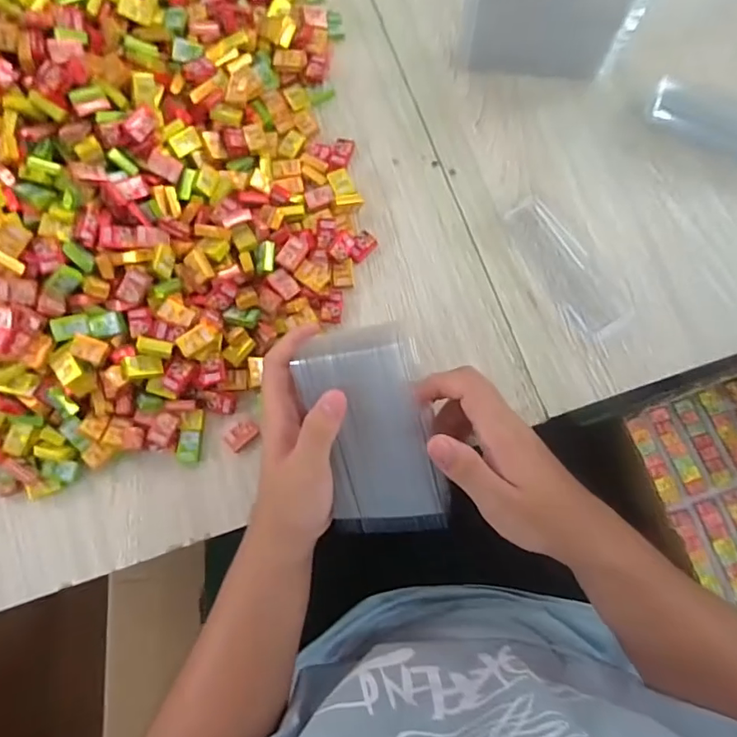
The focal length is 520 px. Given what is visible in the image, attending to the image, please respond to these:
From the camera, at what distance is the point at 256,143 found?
18.54 inches

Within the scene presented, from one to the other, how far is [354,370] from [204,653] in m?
0.231

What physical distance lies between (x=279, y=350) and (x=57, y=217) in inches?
8.02

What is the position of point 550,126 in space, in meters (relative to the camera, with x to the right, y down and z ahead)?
(0.170, -0.227, 0.491)

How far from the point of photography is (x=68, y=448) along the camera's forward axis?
41.7 centimetres

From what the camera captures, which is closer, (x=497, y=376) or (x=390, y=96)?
(x=497, y=376)

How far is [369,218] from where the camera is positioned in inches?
18.57

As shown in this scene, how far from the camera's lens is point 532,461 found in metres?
0.336

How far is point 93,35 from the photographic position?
43.1cm

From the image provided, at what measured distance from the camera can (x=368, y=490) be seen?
1.175 feet

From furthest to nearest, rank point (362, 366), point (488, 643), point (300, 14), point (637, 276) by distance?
1. point (300, 14)
2. point (637, 276)
3. point (488, 643)
4. point (362, 366)

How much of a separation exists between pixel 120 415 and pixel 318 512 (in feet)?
0.618

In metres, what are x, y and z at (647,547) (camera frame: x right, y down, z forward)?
(0.188, 0.121, 0.353)

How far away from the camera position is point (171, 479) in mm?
426

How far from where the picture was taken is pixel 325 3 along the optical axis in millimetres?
516

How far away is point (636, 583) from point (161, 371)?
1.206 feet

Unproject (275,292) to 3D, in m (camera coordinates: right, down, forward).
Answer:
(-0.076, -0.063, 0.431)

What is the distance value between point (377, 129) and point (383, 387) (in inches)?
11.36

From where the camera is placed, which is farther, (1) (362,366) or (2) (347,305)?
(2) (347,305)

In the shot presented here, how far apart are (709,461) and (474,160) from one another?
1.821 feet

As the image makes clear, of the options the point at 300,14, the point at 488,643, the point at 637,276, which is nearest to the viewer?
the point at 488,643

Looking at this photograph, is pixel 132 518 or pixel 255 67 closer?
pixel 132 518

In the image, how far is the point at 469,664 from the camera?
392mm
